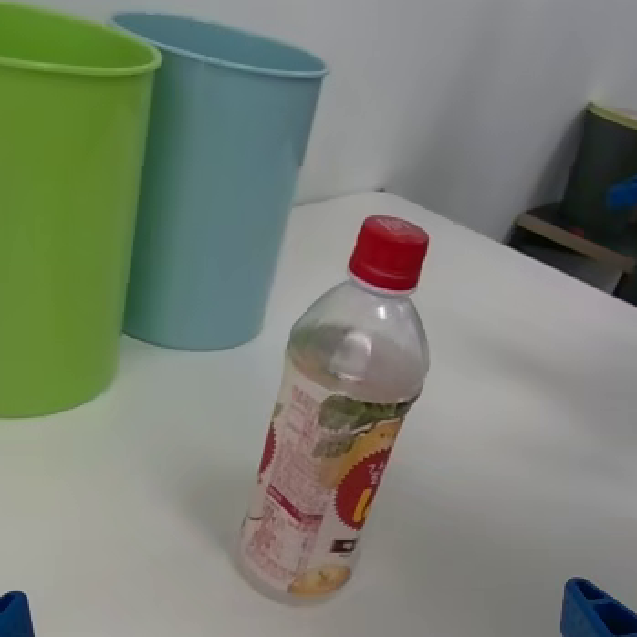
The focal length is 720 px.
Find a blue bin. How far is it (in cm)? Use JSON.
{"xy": [216, 181], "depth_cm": 50.3}
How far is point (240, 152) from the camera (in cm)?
49.5
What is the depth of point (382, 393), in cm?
31.8
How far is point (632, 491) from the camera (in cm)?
55.5
